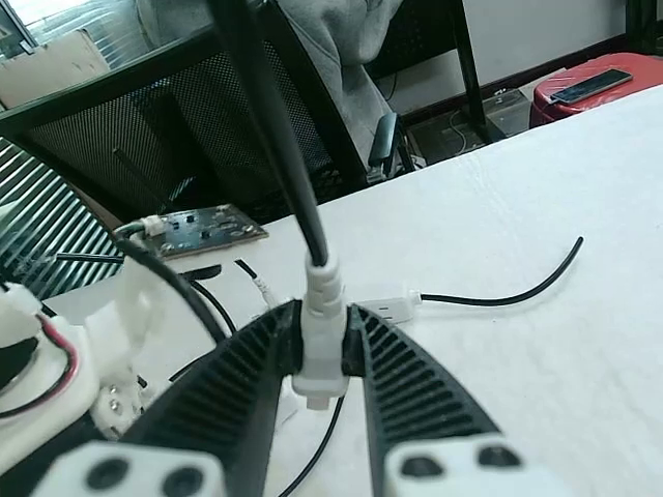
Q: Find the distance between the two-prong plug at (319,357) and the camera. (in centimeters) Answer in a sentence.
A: The picture puts the two-prong plug at (319,357) at a depth of 12.6 cm.
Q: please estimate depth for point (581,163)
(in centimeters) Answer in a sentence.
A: The picture puts point (581,163) at a depth of 39.0 cm.
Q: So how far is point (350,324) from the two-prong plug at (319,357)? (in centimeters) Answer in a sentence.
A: Going straight from point (350,324) to the two-prong plug at (319,357) covers 1.3 cm.
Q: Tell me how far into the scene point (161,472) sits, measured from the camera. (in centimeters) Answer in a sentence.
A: The camera is separated from point (161,472) by 7.1 cm.
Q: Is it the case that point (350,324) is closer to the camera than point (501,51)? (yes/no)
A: yes
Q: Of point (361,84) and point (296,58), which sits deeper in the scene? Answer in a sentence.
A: Comparing point (361,84) with point (296,58), the object at greater depth is point (361,84).
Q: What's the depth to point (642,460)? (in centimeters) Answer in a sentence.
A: Point (642,460) appears at a camera distance of 21.6 cm.
